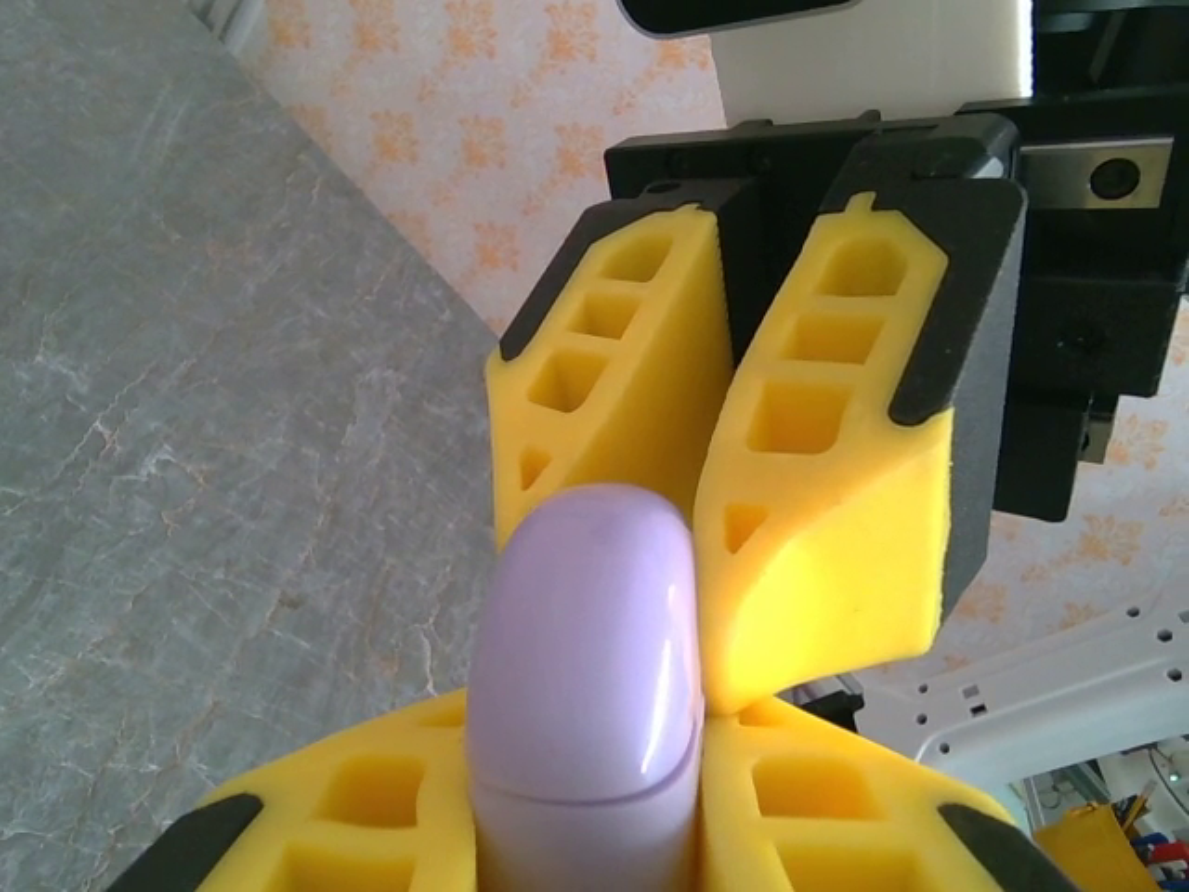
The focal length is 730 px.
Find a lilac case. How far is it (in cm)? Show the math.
Location: (586, 671)
Opposite edges: (469, 687), (701, 687)
Span in the image = 701 − 469 = 232 px
Actual span ≈ 2.0 cm
Depth = focal length × actual span / span in the image = 730 × 2.0 / 232 = 6.3 cm
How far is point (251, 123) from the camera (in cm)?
60.8
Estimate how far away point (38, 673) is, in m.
0.291
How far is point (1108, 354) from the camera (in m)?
0.113
